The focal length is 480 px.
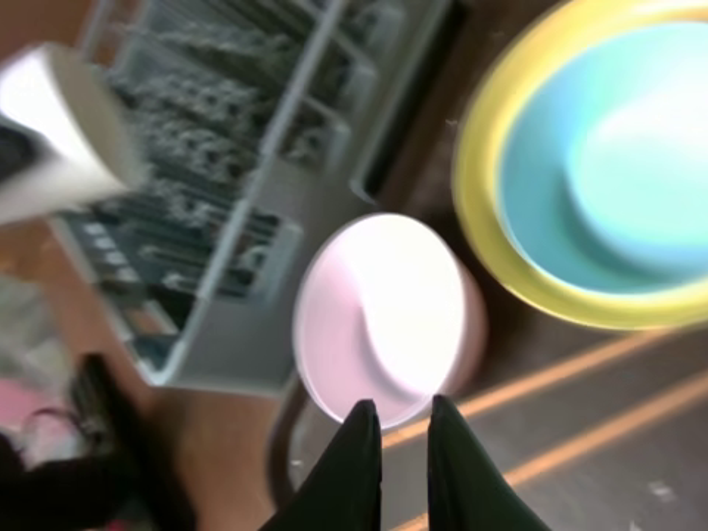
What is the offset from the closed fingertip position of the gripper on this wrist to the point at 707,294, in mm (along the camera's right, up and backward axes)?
(144, 22, -98)

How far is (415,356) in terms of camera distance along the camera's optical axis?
0.981 feet

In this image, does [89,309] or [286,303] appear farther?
[89,309]

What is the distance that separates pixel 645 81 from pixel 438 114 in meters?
0.134

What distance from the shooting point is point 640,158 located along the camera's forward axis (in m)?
0.230

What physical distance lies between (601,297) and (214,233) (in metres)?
0.370

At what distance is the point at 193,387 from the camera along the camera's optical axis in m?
0.318

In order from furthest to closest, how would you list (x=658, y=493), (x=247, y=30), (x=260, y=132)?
1. (x=247, y=30)
2. (x=260, y=132)
3. (x=658, y=493)

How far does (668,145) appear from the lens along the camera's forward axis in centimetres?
22.2

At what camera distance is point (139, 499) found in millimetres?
459

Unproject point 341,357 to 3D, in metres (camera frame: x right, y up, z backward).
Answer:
(-0.007, -0.060, -0.312)

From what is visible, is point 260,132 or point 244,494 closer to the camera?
point 244,494

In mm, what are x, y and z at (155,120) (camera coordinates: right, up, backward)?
(-249, 184, -625)

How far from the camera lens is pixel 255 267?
310mm

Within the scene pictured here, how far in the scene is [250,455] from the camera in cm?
38.8

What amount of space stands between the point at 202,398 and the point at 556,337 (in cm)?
32.9

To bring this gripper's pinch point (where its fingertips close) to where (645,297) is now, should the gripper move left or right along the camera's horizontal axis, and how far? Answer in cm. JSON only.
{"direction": "right", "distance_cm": 12.5}

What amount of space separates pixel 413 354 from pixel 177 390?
0.282m

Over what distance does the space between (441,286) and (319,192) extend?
100mm

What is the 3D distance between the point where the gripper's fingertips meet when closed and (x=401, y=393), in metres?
0.210

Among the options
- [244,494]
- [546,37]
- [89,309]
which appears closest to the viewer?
[546,37]

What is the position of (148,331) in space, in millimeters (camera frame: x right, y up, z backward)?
(-153, -49, -373)

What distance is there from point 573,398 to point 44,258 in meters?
0.833

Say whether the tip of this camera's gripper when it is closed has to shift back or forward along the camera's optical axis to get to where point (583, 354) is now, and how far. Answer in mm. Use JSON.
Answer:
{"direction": "forward", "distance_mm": 137}

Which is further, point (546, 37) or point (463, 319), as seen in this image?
point (546, 37)

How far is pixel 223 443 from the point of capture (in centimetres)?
41.4

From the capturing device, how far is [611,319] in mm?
215
